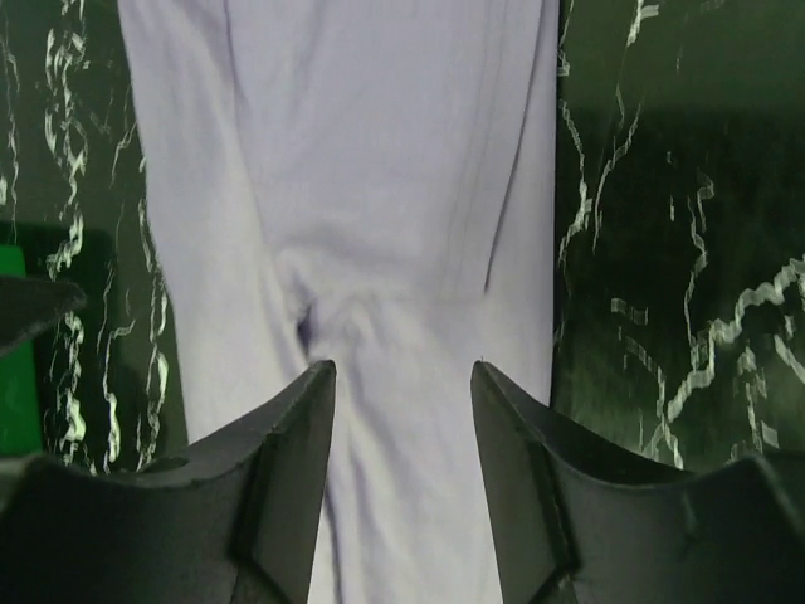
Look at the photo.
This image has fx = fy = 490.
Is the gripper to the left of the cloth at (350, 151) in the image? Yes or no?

No

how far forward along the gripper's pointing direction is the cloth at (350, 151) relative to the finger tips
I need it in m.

~0.114 m

